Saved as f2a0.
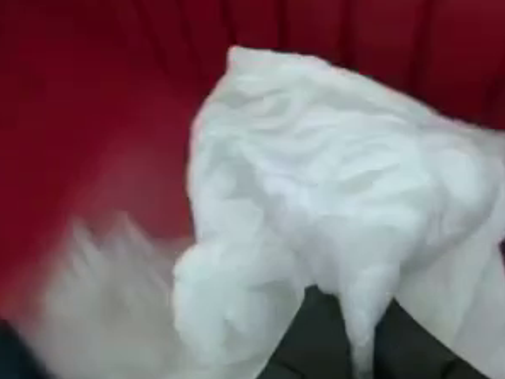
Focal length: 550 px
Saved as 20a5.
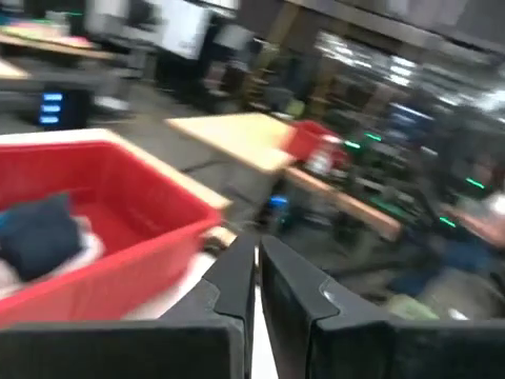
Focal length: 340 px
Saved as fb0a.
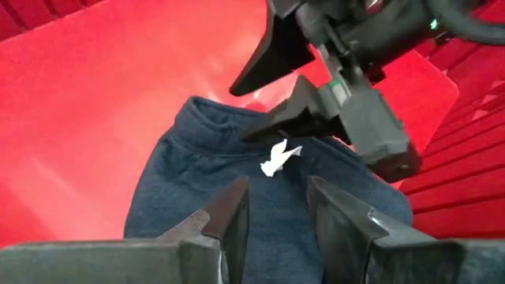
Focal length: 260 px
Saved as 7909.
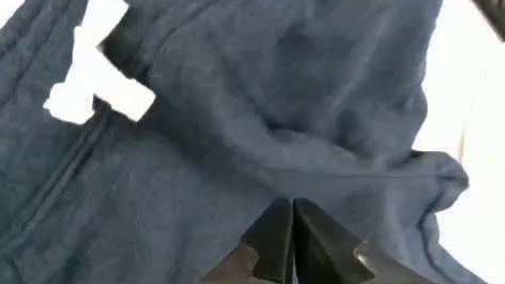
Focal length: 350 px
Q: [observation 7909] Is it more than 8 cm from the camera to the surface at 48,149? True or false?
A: true
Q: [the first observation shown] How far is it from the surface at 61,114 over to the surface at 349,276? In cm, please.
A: approx. 29.7 cm
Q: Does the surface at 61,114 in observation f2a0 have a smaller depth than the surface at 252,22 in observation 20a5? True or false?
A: true
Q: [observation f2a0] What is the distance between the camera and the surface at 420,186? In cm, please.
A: approx. 11.2 cm
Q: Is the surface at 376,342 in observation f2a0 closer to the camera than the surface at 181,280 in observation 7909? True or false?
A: true
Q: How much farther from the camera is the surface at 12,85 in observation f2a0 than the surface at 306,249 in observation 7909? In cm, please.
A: 28.7 cm
